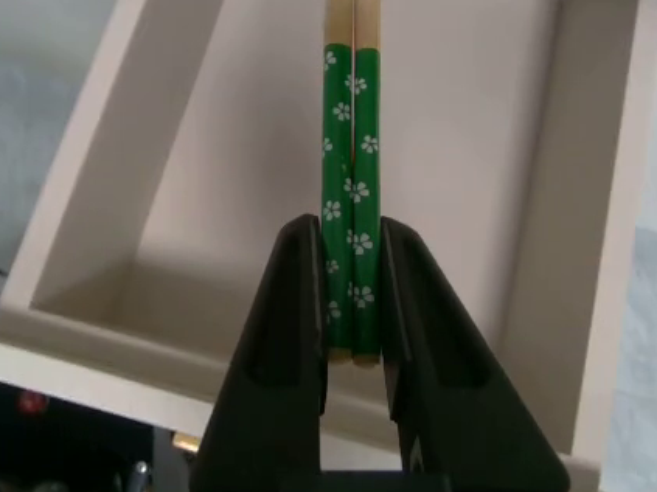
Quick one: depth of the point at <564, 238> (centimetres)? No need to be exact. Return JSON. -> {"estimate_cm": 37}
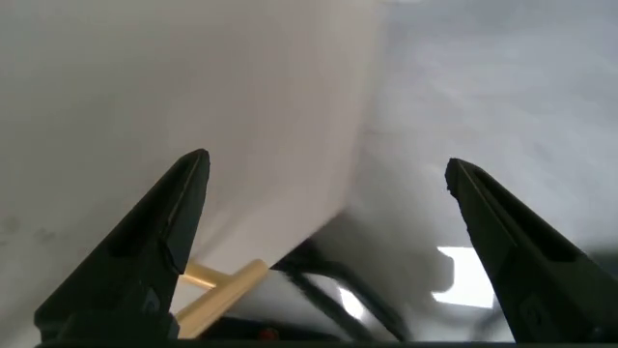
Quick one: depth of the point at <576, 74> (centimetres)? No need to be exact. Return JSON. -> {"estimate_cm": 61}
